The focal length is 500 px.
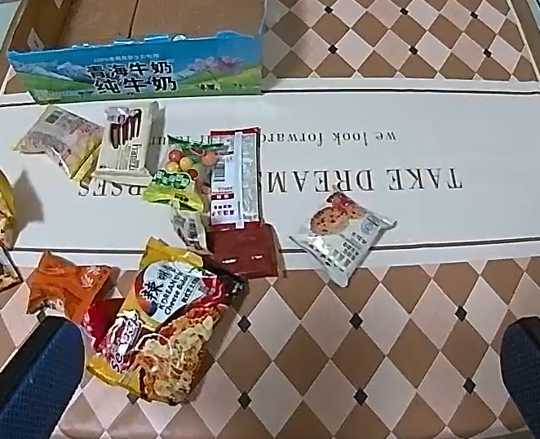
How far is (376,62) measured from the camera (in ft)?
2.184

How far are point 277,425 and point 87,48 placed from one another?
1.549 ft

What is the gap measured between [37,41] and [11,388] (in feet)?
2.202

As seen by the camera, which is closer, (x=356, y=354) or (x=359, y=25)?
(x=356, y=354)

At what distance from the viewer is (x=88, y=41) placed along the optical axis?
0.694 meters

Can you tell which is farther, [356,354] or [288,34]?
[288,34]

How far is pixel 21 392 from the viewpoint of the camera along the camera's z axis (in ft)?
0.295

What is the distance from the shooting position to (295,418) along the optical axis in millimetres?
488

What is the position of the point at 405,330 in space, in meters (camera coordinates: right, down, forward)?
(0.144, 0.121, 0.519)

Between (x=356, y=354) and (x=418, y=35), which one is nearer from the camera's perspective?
(x=356, y=354)

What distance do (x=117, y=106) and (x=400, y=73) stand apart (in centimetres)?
38.9

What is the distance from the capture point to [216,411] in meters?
0.492

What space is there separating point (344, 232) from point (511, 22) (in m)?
0.473

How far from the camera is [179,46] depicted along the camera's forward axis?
1.824 feet

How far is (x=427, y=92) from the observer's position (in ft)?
2.111

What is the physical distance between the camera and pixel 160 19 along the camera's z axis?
2.309 ft

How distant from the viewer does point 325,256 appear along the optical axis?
1.775 feet

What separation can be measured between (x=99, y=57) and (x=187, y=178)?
0.187m

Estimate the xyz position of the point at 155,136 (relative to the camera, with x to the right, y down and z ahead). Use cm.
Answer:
(-14.5, -10.2, 61.8)

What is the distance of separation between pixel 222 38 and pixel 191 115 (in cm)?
12.3

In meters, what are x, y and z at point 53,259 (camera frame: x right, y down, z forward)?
(-0.251, 0.050, 0.548)
